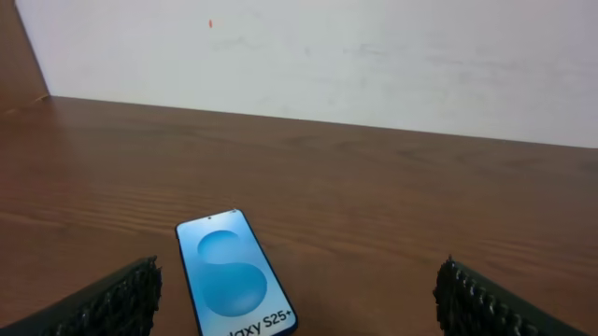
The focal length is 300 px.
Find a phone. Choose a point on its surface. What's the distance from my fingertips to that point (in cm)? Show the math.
Where the fingertips would meet: at (297, 275), depth ≈ 9.5 cm
Phone: at (241, 303), depth ≈ 25.3 cm
Ahead = object depth − fingertip depth = 25.3 − 9.5 = 15.8 cm
Right of the fingertips ≈ -4.9 cm
Down from the fingertips ≈ 8.0 cm
Total distance = √(ahead² + right² + down²) = √(15.8² + (-4.9)² + 8.0²) = 18.4 cm
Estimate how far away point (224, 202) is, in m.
0.379
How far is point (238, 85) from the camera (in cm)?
59.4
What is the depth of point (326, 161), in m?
0.479
